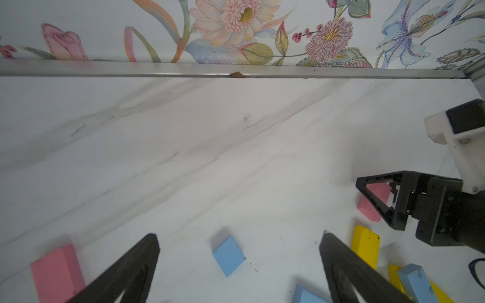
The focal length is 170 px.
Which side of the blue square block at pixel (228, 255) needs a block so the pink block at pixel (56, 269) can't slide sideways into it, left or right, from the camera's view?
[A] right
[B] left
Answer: B
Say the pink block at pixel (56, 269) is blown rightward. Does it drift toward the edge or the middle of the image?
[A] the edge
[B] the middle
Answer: B
